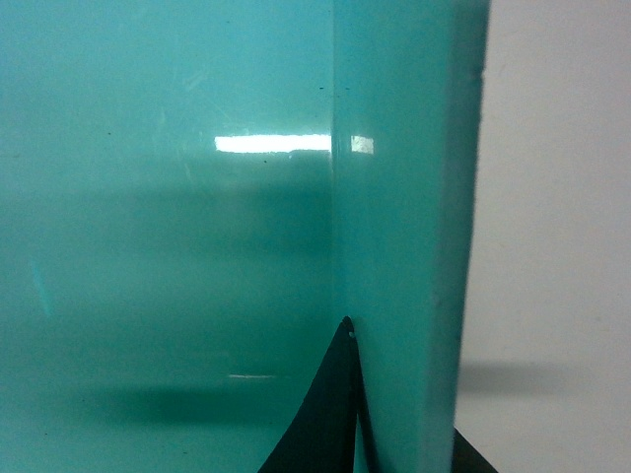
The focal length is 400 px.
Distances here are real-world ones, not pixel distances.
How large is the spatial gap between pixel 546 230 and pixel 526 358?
0.165ft

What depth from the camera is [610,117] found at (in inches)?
5.33

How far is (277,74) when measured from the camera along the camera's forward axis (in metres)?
0.129

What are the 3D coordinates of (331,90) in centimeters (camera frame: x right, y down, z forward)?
(0.3, -5.0, 12.7)

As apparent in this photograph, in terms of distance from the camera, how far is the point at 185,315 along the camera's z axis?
14.9cm

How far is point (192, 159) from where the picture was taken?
0.138 metres

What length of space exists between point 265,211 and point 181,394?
0.080m

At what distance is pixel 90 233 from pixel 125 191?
0.070 feet

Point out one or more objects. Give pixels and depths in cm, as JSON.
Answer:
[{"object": "wall", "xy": [404, 245], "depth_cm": 6.2}]

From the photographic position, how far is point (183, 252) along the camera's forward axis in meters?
0.145

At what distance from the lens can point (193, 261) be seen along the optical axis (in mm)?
146

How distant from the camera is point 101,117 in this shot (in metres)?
0.136

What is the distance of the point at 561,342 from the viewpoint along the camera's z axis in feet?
0.495

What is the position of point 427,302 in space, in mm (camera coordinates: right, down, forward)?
(14, 8, 54)

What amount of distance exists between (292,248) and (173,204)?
0.152ft

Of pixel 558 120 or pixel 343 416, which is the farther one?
pixel 558 120

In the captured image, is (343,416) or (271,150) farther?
(271,150)

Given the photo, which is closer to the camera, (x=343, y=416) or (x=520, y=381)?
(x=343, y=416)
